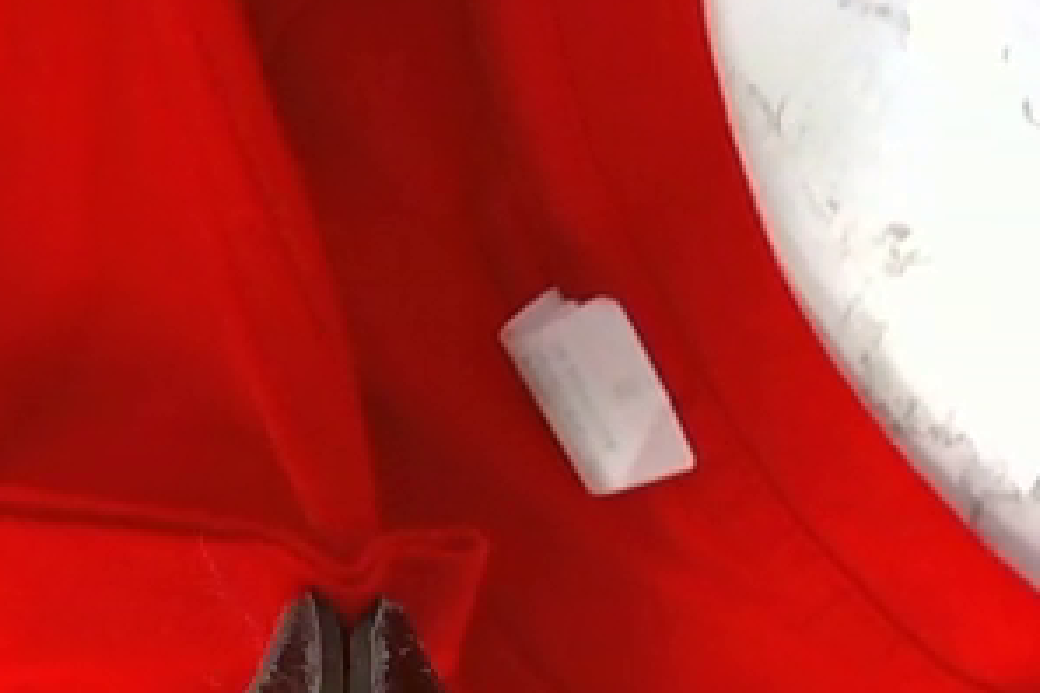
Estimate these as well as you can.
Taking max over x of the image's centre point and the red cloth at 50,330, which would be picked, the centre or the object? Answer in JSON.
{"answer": "the centre"}
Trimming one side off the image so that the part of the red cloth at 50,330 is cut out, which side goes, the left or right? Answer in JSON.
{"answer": "left"}
